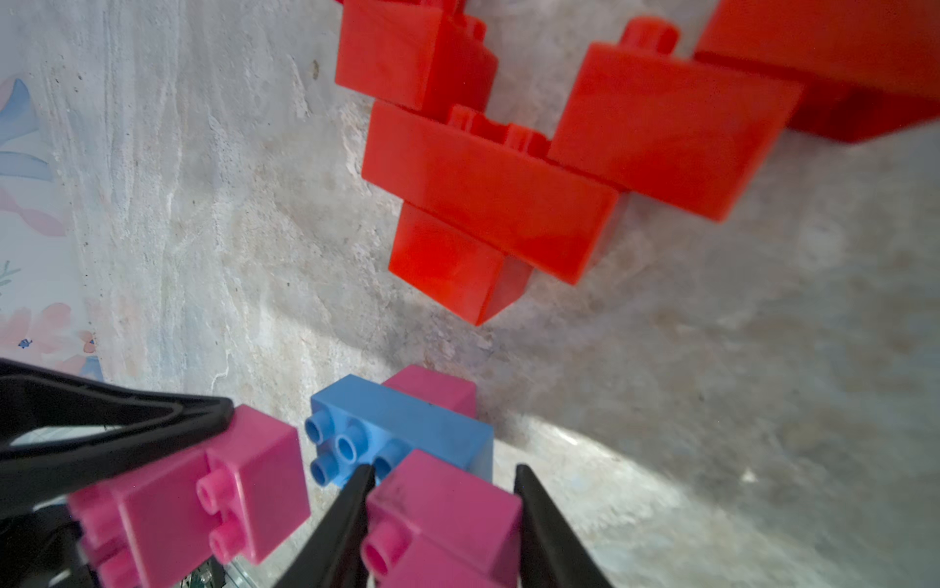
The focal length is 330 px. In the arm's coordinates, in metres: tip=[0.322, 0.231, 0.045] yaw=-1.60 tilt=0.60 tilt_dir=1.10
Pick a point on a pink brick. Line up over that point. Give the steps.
Pink brick: at (432, 503)
Going straight down, the gripper lands at: (453, 482)
Gap right in the image ≈ 0.005 m, after correcting for the viewing angle (in raw pixels, the point is left of the landing spot)
Gap up in the image ≈ 0.009 m, after correcting for the viewing angle (in raw pixels, the point is below the landing spot)
Image right, in the arm's axes = (cos(yaw), sin(yaw)) = (cos(-1.60), sin(-1.60)) = (-0.029, -1.000)
Image up, in the arm's axes = (-sin(yaw), cos(yaw)) = (1.000, -0.029)
Move = gap right * image right + gap up * image up = 0.005 * (-0.029, -1.000) + 0.009 * (1.000, -0.029) = (0.009, -0.005) m
New position = tip + move = (0.322, 0.231) + (0.009, -0.005) = (0.331, 0.226) m
Distance to move = sqrt(0.009^2 + (-0.005)^2) = 0.010 m
Lined up already (within 0.02 m)? 0.010 < 0.02, so yes
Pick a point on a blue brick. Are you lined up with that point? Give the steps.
Blue brick: at (367, 423)
Going straight down, the gripper lands at: (453, 482)
Gap right in the image ≈ -0.029 m
Gap up in the image ≈ 0.011 m
Image right, in the arm's axes = (cos(yaw), sin(yaw)) = (cos(-1.60), sin(-1.60)) = (-0.029, -1.000)
Image up, in the arm's axes = (-sin(yaw), cos(yaw)) = (1.000, -0.029)
Move = gap right * image right + gap up * image up = -0.029 * (-0.029, -1.000) + 0.011 * (1.000, -0.029) = (0.012, 0.029) m
New position = tip + move = (0.322, 0.231) + (0.012, 0.029) = (0.334, 0.260) m
Distance to move = sqrt(0.012^2 + 0.029^2) = 0.031 m
Lined up (within 0.02 m)? 0.031 >= 0.02, so no
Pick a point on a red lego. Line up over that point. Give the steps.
Red lego: at (670, 127)
Going straight down, the gripper lands at: (453, 482)
Gap right in the image ≈ 0.042 m
Gap up in the image ≈ 0.084 m
Image right, in the arm's axes = (cos(yaw), sin(yaw)) = (cos(-1.60), sin(-1.60)) = (-0.029, -1.000)
Image up, in the arm's axes = (-sin(yaw), cos(yaw)) = (1.000, -0.029)
Move = gap right * image right + gap up * image up = 0.042 * (-0.029, -1.000) + 0.084 * (1.000, -0.029) = (0.083, -0.044) m
New position = tip + move = (0.322, 0.231) + (0.083, -0.044) = (0.405, 0.187) m
Distance to move = sqrt(0.083^2 + (-0.044)^2) = 0.094 m
Lined up already (within 0.02 m)? 0.094 >= 0.02, so no
